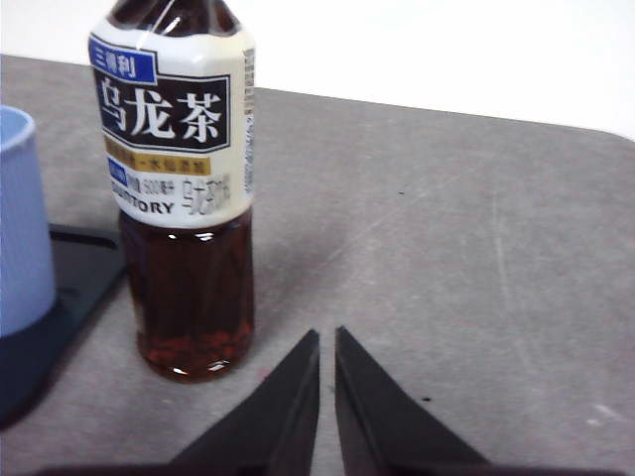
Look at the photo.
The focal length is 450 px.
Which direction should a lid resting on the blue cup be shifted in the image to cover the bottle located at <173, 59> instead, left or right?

right

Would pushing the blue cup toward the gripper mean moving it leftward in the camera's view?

no

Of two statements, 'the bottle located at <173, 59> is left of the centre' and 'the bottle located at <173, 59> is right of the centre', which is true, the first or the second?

the first

